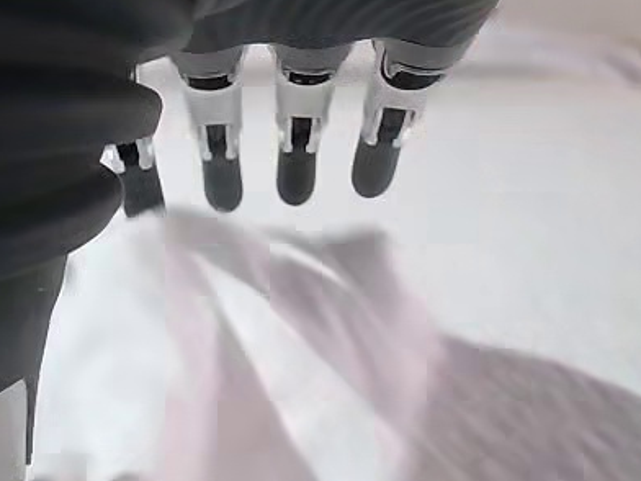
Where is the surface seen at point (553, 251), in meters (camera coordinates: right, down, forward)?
(0.120, 0.007, 0.292)

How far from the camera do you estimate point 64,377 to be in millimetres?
176

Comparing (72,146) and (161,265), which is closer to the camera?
(72,146)

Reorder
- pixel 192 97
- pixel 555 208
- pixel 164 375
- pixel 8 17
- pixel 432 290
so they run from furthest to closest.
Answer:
1. pixel 555 208
2. pixel 432 290
3. pixel 164 375
4. pixel 192 97
5. pixel 8 17

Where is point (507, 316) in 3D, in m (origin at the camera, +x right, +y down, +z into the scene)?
(0.079, 0.033, 0.233)

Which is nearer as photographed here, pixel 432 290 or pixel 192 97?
pixel 192 97

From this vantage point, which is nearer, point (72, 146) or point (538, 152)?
point (72, 146)

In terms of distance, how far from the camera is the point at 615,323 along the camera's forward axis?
0.233 meters

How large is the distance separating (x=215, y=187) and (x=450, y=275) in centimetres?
14.9

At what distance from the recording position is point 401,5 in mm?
87

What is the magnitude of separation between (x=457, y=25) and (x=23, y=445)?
0.328 feet

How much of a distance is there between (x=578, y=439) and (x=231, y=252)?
6.68 inches

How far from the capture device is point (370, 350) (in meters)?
0.204

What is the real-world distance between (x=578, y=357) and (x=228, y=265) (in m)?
0.154

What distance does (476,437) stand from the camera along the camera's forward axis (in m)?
0.169

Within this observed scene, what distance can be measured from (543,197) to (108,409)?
0.995ft

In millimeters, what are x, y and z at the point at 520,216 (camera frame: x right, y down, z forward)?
(117, -12, 331)

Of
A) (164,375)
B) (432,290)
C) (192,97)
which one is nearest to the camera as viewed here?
(192,97)

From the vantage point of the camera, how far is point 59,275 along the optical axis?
72 millimetres

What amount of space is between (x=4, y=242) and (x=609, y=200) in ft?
1.232

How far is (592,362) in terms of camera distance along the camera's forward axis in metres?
0.208

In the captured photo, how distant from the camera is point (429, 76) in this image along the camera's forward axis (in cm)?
12.0

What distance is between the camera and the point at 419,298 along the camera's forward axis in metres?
0.242
